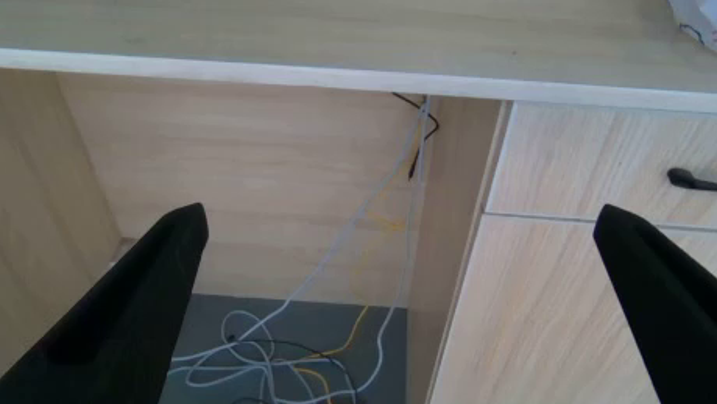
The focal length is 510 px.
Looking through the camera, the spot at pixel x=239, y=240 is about 126.5cm away.
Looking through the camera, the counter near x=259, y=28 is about 49.0cm away.
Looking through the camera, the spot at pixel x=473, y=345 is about 67.7cm away.
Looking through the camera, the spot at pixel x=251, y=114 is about 102.7cm away.
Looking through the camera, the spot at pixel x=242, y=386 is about 122.8cm away.
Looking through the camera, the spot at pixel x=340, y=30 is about 49.3cm away.
